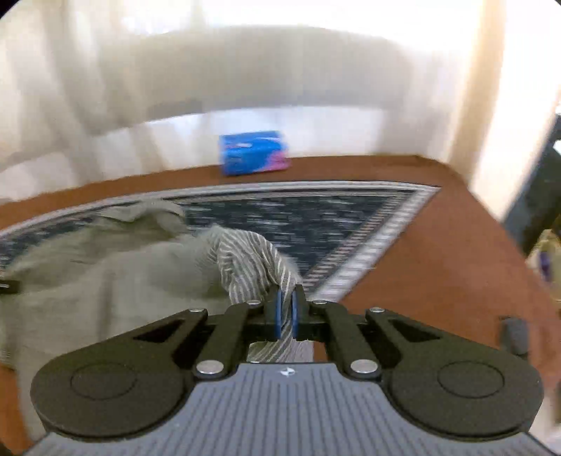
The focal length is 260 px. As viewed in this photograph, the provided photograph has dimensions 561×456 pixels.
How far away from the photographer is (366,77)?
39.4 centimetres

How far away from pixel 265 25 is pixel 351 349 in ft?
1.451

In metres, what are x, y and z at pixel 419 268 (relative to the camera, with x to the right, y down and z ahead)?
(0.191, 0.052, 0.340)

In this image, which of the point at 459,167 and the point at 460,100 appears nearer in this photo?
the point at 460,100

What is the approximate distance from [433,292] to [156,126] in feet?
1.755

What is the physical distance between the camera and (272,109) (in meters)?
0.433

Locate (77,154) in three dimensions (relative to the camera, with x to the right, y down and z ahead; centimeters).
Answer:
(-44.1, -16.5, 40.2)

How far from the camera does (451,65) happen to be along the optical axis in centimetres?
35.9

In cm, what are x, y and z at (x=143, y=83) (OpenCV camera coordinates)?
(-24.9, -26.0, 35.2)

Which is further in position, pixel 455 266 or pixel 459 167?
pixel 459 167

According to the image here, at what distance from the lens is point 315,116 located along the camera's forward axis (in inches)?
17.71

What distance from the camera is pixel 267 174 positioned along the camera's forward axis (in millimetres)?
481

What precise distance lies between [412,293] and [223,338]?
308 millimetres

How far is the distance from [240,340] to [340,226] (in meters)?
0.338

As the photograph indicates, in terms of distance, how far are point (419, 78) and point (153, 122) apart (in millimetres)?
507

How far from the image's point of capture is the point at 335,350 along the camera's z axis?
0.068 metres

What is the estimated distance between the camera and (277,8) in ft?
0.969

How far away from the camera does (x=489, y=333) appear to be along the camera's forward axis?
26.0 cm

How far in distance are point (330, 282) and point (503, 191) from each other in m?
0.519

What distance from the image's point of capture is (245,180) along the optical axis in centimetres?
46.8
